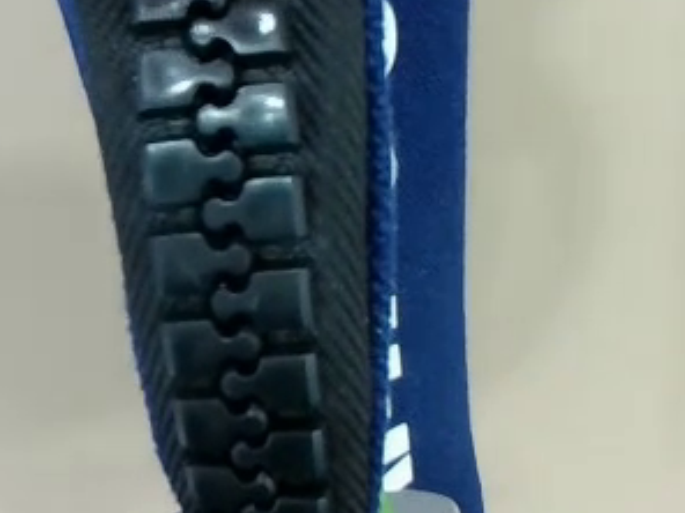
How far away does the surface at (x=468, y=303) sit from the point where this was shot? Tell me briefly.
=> The depth of the surface at (x=468, y=303) is 29.1 centimetres.
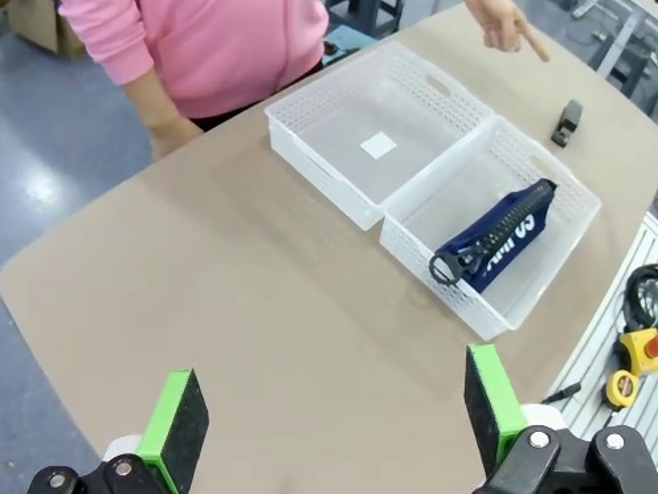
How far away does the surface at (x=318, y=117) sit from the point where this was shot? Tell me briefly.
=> The depth of the surface at (x=318, y=117) is 72.4 centimetres.
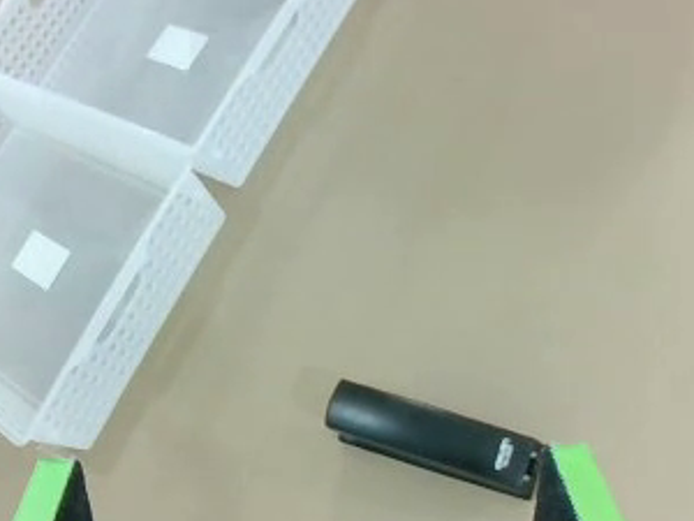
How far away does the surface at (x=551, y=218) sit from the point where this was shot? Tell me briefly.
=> The depth of the surface at (x=551, y=218) is 50.3 centimetres.
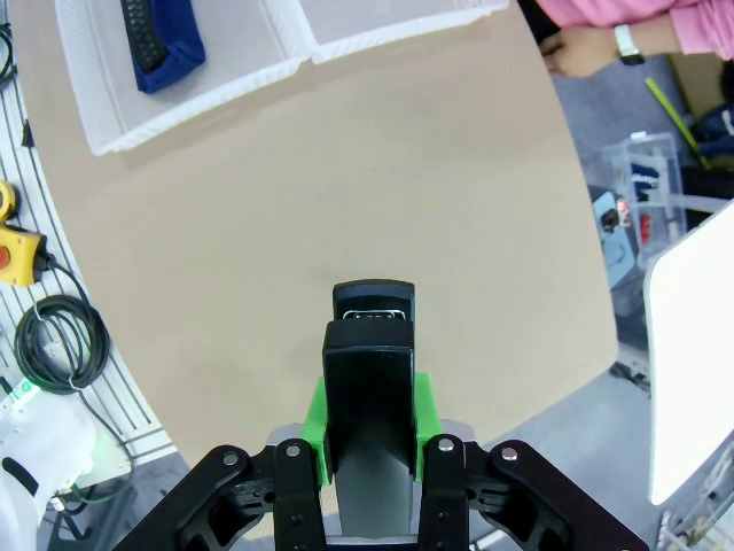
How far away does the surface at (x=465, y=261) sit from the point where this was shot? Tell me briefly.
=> The depth of the surface at (x=465, y=261) is 46.1 centimetres.
